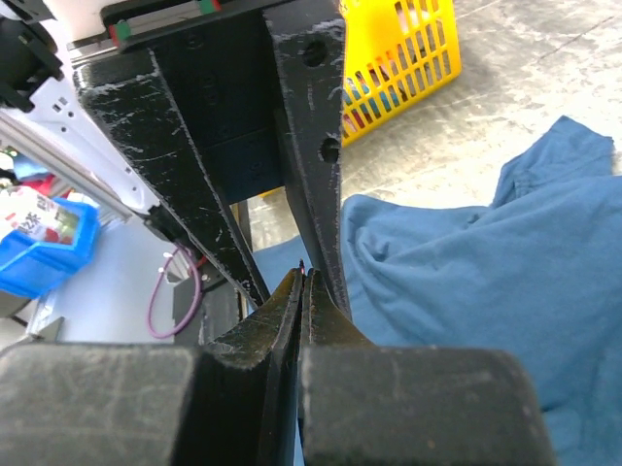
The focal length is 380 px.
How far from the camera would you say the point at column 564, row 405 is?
About 27.8 centimeters.

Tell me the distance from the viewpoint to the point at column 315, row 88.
It's 11.5 centimeters away.

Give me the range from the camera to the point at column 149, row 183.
11.4 centimeters.

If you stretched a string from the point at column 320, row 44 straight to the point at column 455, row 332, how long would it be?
About 26.0 centimeters, straight-line.

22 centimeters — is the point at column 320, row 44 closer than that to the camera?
Yes

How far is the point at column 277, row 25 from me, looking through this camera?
10.0 centimeters or so.

